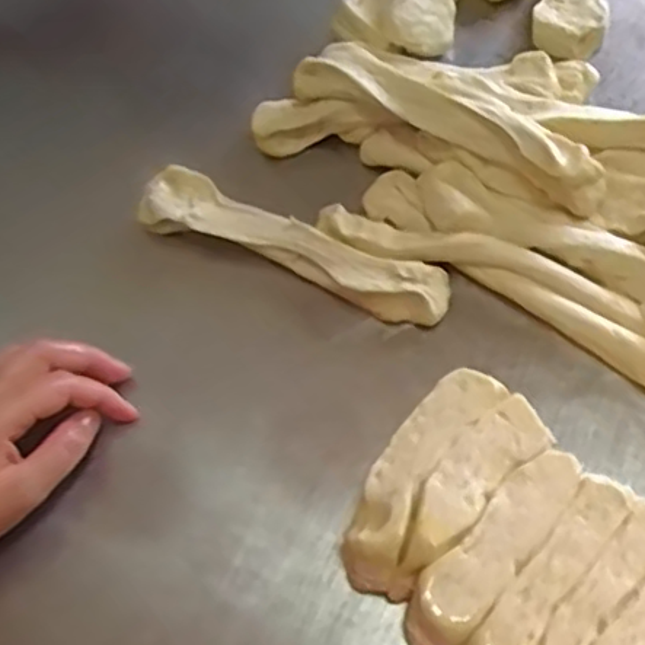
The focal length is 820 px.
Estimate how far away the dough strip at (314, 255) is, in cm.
47.9
